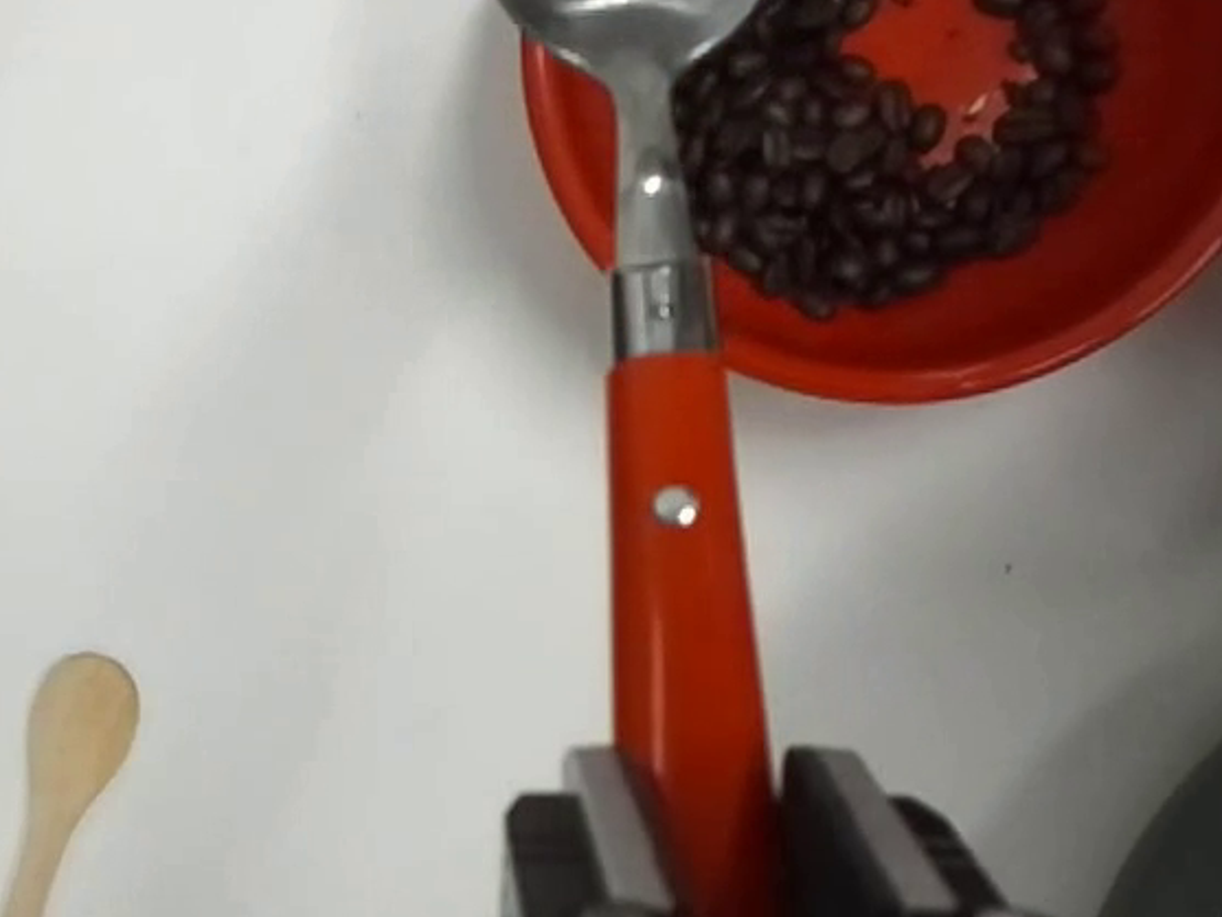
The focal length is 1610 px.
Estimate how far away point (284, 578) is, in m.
0.43
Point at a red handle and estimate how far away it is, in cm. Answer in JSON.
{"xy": [689, 670], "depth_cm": 17.1}
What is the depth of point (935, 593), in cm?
39.9
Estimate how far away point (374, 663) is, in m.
0.43
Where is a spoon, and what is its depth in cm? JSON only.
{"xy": [86, 703], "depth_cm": 44.5}
